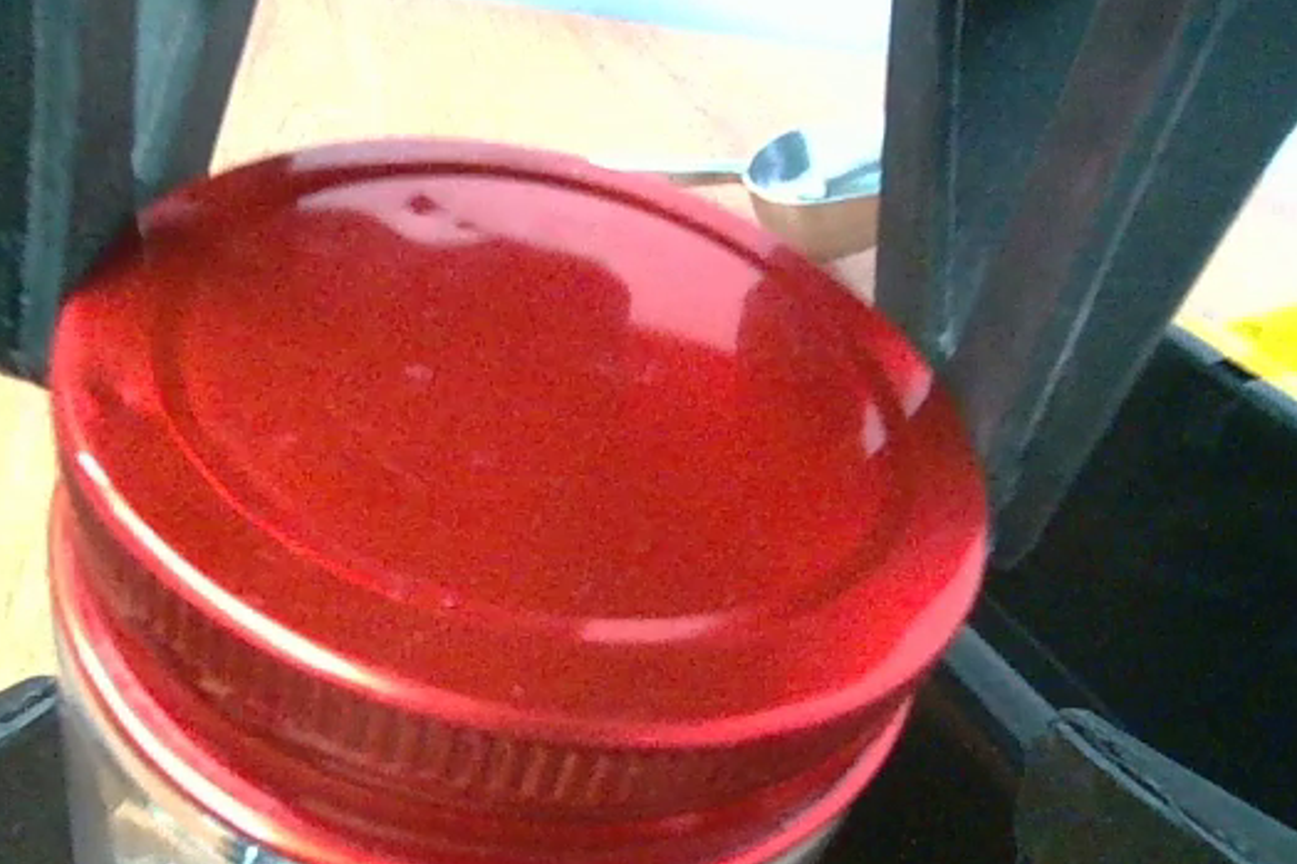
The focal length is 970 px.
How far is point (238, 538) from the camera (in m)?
0.053
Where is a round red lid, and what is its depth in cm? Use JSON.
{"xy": [518, 535], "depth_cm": 6.0}
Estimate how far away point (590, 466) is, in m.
0.063
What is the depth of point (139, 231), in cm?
6.6
